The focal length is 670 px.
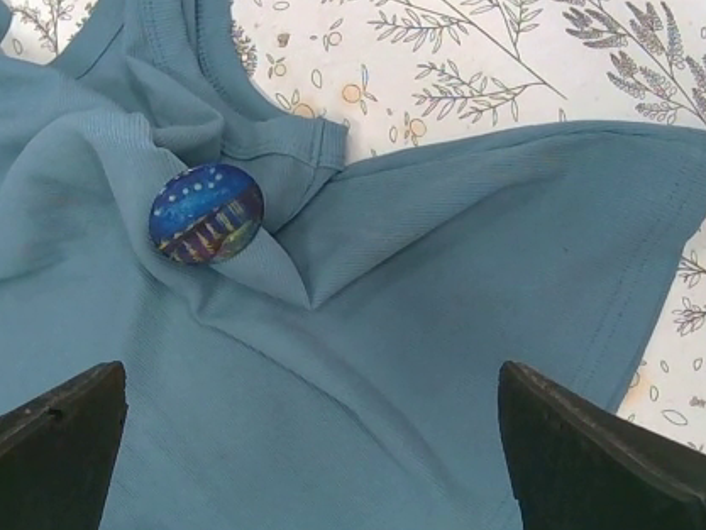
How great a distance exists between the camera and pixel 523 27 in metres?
0.294

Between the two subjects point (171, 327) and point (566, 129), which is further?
point (171, 327)

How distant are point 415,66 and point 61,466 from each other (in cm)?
24.0

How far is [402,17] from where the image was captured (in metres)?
0.302

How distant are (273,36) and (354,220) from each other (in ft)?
0.315

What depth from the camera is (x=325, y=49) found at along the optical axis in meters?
0.306

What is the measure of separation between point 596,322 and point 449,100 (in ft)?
0.376

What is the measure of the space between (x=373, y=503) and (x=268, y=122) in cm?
17.6

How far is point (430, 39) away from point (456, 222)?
0.268ft

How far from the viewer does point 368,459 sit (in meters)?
0.297

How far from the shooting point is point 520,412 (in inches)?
5.25

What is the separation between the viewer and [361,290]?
299 mm

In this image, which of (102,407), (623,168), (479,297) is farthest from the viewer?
(479,297)

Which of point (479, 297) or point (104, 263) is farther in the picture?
point (104, 263)

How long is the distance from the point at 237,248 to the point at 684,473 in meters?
0.196

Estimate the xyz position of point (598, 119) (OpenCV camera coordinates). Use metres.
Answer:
(0.100, -0.059, 0.279)

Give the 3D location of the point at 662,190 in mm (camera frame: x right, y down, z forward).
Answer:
(121, -29, 268)

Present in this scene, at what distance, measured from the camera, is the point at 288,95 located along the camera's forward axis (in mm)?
308

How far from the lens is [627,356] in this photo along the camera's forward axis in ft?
0.929

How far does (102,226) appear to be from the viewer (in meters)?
0.311

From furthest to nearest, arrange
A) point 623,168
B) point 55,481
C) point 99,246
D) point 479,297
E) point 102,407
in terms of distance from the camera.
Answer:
point 99,246 > point 479,297 > point 623,168 > point 102,407 > point 55,481

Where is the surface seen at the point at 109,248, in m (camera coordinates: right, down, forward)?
(-0.117, -0.008, 0.313)

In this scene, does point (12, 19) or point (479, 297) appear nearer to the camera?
point (479, 297)
